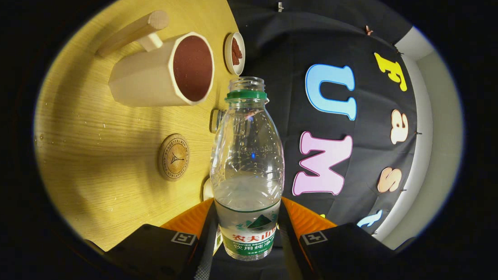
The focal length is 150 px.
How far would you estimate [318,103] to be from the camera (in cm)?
63.2

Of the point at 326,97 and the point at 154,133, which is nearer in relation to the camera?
the point at 154,133

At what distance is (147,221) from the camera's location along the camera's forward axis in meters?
0.154

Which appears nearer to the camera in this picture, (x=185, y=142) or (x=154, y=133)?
(x=154, y=133)

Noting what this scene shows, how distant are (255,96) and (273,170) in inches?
2.42

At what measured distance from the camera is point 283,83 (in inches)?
25.55

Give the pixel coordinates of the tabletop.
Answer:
[92,150]

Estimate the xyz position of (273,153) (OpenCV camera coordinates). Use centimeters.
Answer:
(1.7, 1.1, 10.2)

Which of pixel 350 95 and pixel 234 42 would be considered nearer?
pixel 234 42

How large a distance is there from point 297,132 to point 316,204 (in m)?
0.465

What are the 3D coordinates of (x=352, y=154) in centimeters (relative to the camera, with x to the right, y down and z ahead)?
(53.3, 8.5, 62.6)

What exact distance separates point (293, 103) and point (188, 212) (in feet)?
2.159

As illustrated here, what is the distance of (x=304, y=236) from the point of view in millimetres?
65

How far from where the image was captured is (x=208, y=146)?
0.377 m

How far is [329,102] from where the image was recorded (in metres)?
0.624

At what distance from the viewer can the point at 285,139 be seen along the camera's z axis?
2.169 feet

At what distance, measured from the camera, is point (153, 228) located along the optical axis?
6.3cm

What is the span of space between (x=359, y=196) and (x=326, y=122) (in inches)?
22.02

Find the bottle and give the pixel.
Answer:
(247, 168)
